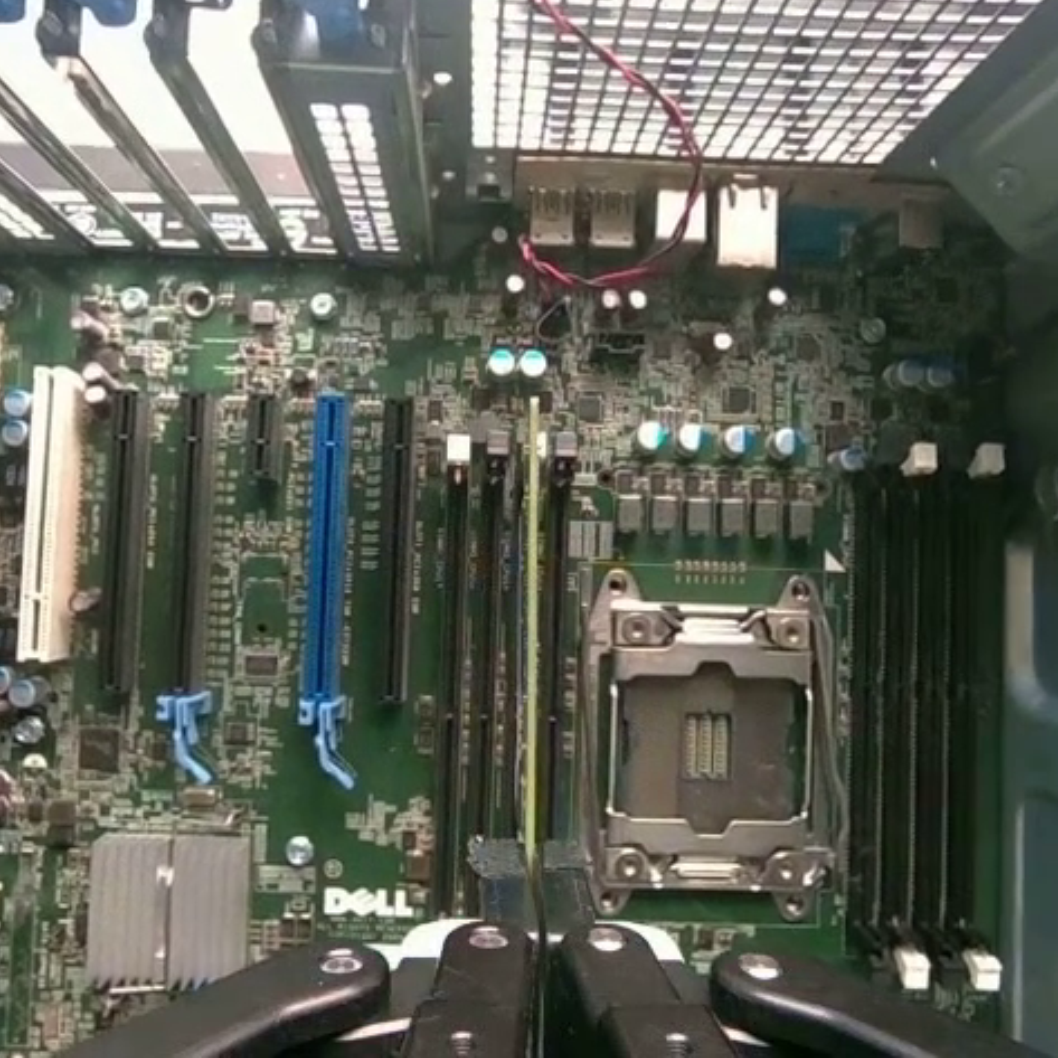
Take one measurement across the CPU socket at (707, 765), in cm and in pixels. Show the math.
Physical size ≈ 8.5 cm
Opposite edges: (703, 890), (713, 604)
Apparent size = √((713 − 703)² + (890 − 604)²) = 286 px
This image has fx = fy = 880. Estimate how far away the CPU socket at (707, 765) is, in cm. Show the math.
Depth = focal length × physical size ÷ apparent size = 880 × 8.5 ÷ 286 = 26.2 cm
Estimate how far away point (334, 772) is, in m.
0.249
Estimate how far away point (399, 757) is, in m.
0.265
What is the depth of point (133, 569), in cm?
26.1
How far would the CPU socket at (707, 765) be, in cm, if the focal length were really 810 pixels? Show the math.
Depth = focal length × physical size ÷ apparent size = 810 × 8.5 ÷ 286 = 24.1 cm
